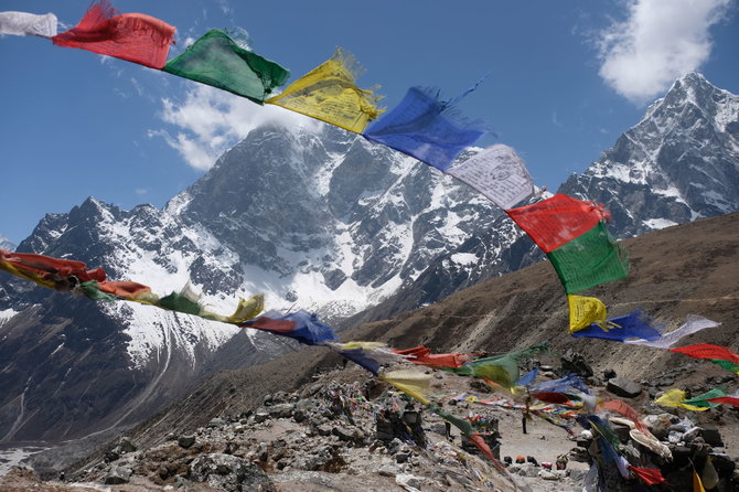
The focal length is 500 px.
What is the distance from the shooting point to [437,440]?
45.8ft

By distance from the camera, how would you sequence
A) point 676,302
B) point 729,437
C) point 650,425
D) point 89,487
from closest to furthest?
point 89,487
point 650,425
point 729,437
point 676,302

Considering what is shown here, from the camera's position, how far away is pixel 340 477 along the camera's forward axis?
28.6ft

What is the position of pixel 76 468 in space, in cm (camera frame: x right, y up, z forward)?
(-3118, -2367, 5306)

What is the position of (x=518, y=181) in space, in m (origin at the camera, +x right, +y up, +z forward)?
(1.89, 0.82, 6.30)

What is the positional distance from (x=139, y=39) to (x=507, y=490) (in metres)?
11.2

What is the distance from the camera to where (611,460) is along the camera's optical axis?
7.38 meters

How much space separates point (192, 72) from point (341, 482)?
6.67 m

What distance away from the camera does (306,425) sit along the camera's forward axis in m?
13.3

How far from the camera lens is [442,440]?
14.2m

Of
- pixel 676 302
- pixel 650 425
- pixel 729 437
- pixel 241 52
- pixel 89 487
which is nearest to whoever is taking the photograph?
pixel 241 52

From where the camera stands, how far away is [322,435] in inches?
473

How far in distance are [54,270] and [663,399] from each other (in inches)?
407

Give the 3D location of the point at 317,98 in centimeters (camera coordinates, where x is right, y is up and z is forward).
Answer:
(-58, 163, 550)

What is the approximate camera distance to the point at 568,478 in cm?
1317

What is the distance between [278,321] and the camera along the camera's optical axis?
18.6 ft

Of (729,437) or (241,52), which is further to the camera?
(729,437)

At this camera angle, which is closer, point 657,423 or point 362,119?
point 362,119

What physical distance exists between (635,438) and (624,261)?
8.93 feet

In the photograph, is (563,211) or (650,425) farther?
(650,425)

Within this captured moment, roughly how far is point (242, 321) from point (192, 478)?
387 centimetres

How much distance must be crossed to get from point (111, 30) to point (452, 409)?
66.8 feet

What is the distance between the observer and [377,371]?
6.12m
